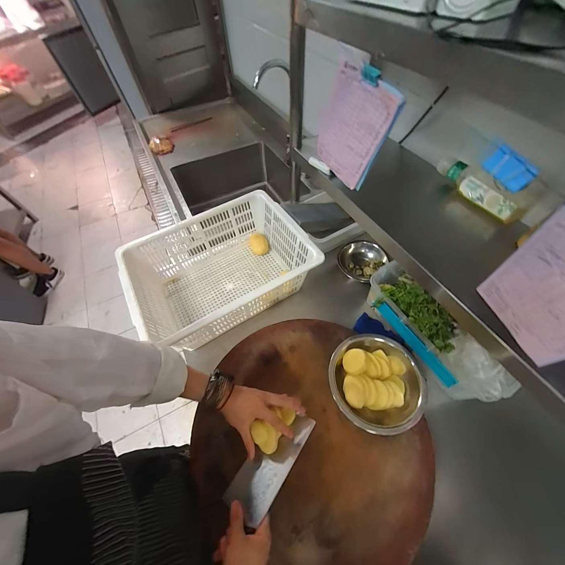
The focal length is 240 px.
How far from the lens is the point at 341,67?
0.41m

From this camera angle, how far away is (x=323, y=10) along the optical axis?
43.6 cm

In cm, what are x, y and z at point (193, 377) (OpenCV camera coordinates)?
(-17.1, 18.3, 46.6)

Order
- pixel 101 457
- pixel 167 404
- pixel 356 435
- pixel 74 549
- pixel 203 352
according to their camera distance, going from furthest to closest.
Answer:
pixel 167 404 > pixel 203 352 > pixel 356 435 > pixel 101 457 > pixel 74 549

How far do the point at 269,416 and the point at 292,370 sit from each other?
0.13 metres

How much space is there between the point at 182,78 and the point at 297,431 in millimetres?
2157

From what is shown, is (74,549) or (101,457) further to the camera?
(101,457)

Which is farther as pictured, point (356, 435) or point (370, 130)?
point (356, 435)

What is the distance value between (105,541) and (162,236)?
0.66 m

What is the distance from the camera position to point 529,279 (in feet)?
1.04

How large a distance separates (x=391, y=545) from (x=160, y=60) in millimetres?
2290

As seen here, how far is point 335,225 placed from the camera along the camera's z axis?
0.82m

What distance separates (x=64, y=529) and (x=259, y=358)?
388 millimetres

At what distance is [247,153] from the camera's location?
1.30 m

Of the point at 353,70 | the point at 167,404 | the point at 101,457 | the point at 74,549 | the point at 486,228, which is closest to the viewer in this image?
the point at 74,549

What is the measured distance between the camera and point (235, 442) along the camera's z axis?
0.50 m

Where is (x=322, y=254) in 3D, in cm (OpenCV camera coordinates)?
(10.6, -7.6, 64.9)

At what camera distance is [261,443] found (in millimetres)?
472

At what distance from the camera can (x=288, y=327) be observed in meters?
0.63

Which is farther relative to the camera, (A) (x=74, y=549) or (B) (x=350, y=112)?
(B) (x=350, y=112)

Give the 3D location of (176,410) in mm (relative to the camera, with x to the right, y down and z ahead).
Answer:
(-567, 687, 1293)

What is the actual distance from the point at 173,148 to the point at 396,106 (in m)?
1.30

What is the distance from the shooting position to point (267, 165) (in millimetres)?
1475
